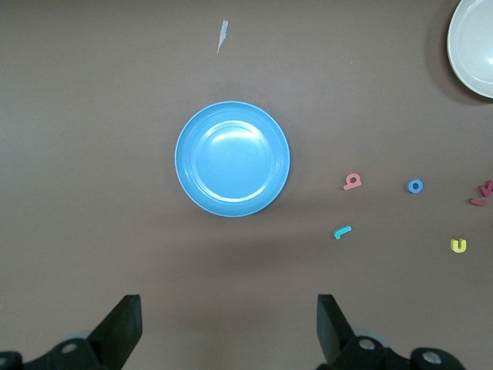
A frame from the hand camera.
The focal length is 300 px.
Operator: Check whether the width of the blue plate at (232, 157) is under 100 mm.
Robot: No.
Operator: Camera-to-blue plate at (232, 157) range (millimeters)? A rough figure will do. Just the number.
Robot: 530
